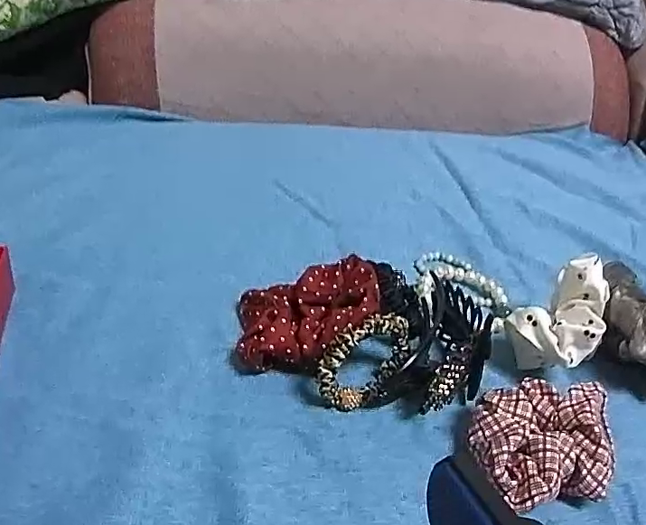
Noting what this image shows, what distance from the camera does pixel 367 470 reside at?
0.853ft

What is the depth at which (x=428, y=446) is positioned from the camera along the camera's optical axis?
277 mm

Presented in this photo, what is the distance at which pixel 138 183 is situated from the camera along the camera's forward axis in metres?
0.493

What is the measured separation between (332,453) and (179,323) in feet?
0.431

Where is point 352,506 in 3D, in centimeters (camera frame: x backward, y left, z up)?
(-24.1, -1.8, -11.2)

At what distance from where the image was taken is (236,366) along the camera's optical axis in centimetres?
31.0

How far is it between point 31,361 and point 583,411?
31.1 cm

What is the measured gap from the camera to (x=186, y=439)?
0.852ft

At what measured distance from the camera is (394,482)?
0.255 m

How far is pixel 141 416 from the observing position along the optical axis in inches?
10.58

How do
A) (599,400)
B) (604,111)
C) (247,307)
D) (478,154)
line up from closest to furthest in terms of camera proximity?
1. (599,400)
2. (247,307)
3. (478,154)
4. (604,111)

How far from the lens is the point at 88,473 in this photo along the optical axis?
231mm

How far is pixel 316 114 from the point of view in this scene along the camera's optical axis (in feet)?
2.310

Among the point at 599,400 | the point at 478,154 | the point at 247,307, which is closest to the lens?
the point at 599,400

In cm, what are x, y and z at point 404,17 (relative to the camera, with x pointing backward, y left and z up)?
(-68.2, -12.0, 32.1)

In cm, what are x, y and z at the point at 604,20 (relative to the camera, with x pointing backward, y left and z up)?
(-73.6, -46.3, 37.5)

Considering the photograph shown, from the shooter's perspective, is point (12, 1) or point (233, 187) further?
point (12, 1)

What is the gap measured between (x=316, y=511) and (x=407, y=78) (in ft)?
1.940

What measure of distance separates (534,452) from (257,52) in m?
0.572

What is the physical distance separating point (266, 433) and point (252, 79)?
516 mm

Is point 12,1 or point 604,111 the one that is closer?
point 12,1

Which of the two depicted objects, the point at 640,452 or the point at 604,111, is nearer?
the point at 640,452

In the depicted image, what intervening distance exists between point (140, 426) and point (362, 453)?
0.115 metres
